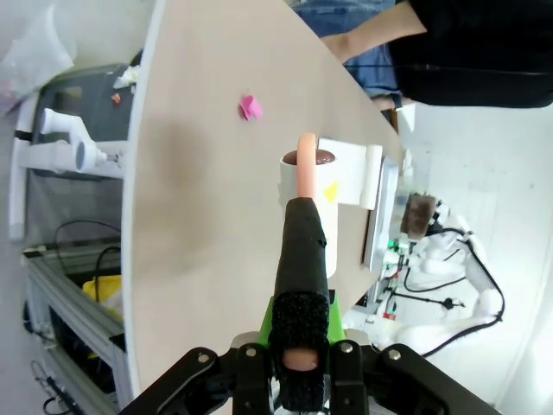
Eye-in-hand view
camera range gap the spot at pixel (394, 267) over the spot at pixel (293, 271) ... 217.4 centimetres
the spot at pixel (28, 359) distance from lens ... 73.7 centimetres
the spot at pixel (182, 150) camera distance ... 26.2 centimetres
